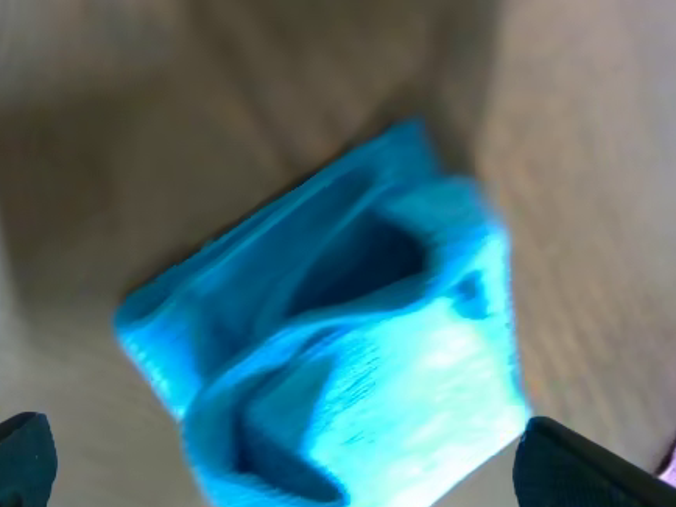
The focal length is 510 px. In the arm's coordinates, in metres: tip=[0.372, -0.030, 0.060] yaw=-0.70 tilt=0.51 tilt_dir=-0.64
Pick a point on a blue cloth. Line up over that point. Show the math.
Blue cloth: at (318, 340)
Going straight down, the gripper lands at: (167, 295)
Error right in the image ≈ 0.040 m
Error up in the image ≈ -0.016 m
Image right, in the arm's axes = (cos(yaw), sin(yaw)) = (cos(-0.70), sin(-0.70)) = (0.765, -0.644)
Image up, in the arm's axes = (-sin(yaw), cos(yaw)) = (0.644, 0.765)
Move = error right * image right + error up * image up = 0.040 * (0.765, -0.644) + (-0.016) * (0.644, 0.765) = (0.020, -0.038) m
Target = tip + move = (0.372, -0.030) + (0.020, -0.038) = (0.392, -0.068) m
Distance to move = sqrt(0.020^2 + (-0.038)^2) = 0.043 m
Lined up already (within 0.02 m)? 0.043 >= 0.02, so no
